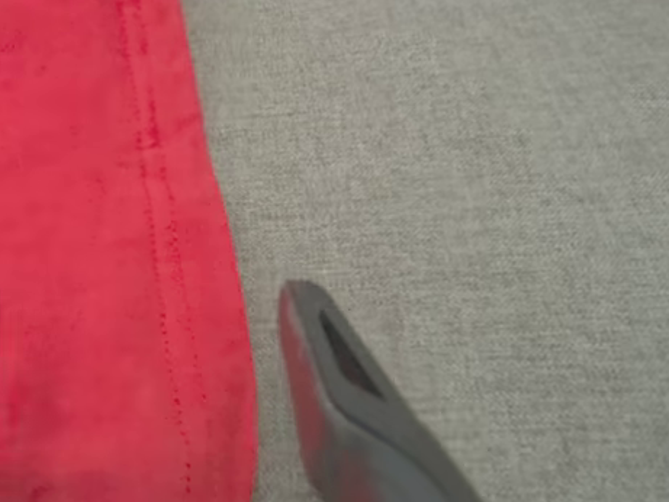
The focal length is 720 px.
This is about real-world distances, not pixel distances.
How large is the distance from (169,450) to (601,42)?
0.16m

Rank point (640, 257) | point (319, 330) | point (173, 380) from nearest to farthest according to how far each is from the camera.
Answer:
point (319, 330)
point (173, 380)
point (640, 257)

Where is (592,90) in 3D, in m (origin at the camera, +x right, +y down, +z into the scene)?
(0.062, -0.040, 0.195)

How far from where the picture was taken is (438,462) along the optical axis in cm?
8.2

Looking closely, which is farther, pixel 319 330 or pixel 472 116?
pixel 472 116

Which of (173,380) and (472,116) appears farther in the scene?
(472,116)

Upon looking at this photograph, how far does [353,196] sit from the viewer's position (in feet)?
0.56

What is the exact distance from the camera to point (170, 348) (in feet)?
0.45

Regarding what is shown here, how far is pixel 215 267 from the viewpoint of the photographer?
0.490ft

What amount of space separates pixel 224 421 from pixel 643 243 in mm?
96

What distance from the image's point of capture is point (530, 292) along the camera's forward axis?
0.523ft

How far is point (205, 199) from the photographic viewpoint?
6.27 inches

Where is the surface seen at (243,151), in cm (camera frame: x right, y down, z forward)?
(-2.3, -2.5, 17.9)

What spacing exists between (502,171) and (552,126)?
20 mm

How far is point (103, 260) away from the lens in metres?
0.15

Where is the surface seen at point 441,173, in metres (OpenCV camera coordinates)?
(0.024, -0.018, 0.176)

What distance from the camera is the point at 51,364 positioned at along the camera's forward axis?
0.13m

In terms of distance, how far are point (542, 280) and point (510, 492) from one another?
4.5 centimetres

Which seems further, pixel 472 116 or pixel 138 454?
pixel 472 116

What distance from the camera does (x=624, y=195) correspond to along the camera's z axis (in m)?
0.17

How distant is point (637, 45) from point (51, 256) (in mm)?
159

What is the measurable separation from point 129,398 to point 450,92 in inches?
4.49

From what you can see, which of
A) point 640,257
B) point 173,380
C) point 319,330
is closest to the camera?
point 319,330
